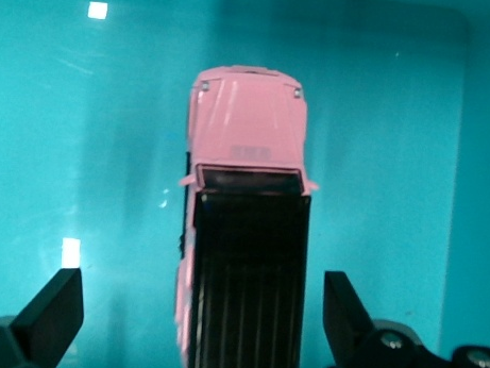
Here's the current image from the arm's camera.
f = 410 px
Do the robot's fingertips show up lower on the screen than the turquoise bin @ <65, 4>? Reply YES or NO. YES.
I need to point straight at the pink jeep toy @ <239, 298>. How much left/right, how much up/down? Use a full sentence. Along its own axes, the gripper should go toward the pink jeep toy @ <239, 298> by 13 mm right and 0 mm down.
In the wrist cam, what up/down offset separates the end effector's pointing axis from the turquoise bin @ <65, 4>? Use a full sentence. Looking through the wrist camera, the vertical separation between the gripper's forward line and the turquoise bin @ <65, 4> is 115 mm up.
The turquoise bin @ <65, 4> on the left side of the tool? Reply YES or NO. YES.
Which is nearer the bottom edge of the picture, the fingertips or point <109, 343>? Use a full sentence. Point <109, 343> is nearer the bottom of the picture than the fingertips.
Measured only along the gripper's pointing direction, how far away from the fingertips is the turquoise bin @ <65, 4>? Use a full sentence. Along where the gripper points, the separation between its tips and the turquoise bin @ <65, 4> is 47 mm.
